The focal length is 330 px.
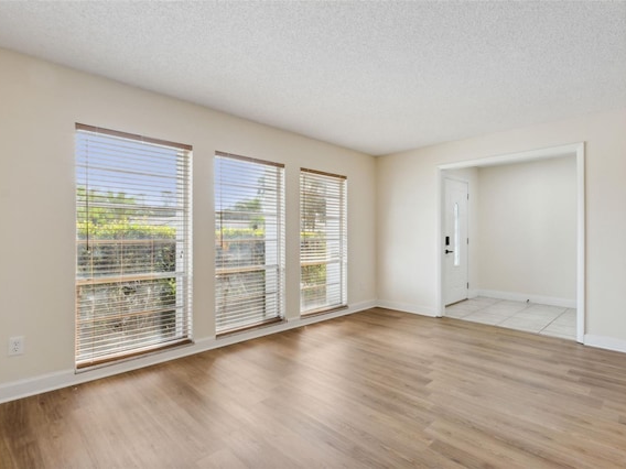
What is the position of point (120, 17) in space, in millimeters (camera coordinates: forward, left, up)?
(2172, 1233, 1397)

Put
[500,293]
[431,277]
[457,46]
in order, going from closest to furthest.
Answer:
[457,46] < [431,277] < [500,293]

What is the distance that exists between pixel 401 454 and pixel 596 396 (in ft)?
5.94

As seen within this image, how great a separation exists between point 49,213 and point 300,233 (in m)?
2.74

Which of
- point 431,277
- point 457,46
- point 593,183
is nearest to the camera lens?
point 457,46

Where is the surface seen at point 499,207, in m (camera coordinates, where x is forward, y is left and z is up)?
(6.40, -3.61, 0.52)

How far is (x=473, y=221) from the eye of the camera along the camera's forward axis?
656cm

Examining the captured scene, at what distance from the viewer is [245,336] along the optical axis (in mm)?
4004

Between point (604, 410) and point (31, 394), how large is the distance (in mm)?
4285

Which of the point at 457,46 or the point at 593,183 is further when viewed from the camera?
the point at 593,183

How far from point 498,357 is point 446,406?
1.35 m

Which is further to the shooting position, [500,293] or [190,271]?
[500,293]

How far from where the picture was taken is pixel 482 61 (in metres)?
2.63

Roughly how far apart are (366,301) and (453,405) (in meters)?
3.28

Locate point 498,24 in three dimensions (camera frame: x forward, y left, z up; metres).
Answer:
(2.18, -1.22, 1.38)

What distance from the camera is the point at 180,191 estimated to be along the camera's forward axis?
3.50 meters

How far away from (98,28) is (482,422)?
3.71 metres

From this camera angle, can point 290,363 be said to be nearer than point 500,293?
Yes

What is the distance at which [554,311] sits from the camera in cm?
536

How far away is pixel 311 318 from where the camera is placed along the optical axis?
4759 millimetres

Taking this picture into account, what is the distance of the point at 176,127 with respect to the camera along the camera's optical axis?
11.4ft

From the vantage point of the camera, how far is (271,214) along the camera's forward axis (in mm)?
4303

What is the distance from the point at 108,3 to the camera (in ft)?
6.73
